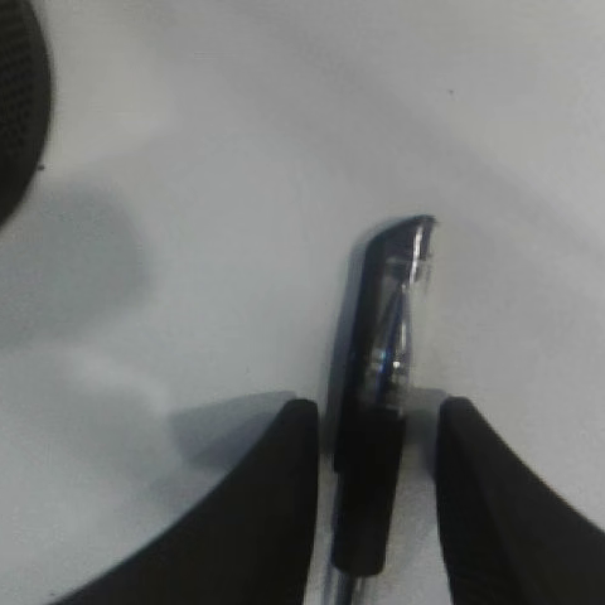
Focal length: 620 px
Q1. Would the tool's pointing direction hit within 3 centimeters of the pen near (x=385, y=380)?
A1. Yes.

